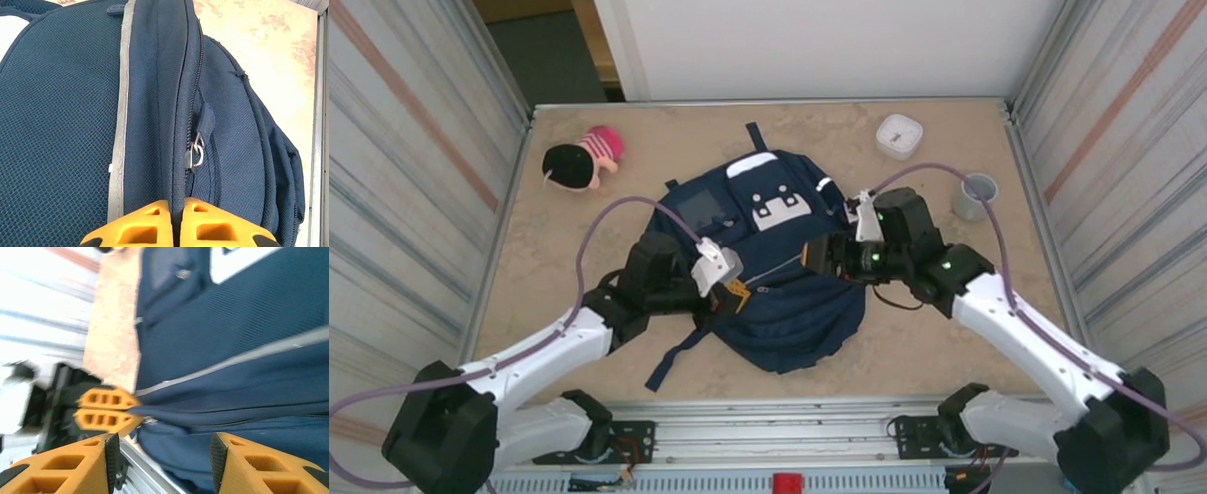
how to center the jaws on the student bag at pixel column 53, row 117? left or right, up or down, how much

Left: 3.1 inches, up: 0.6 inches.

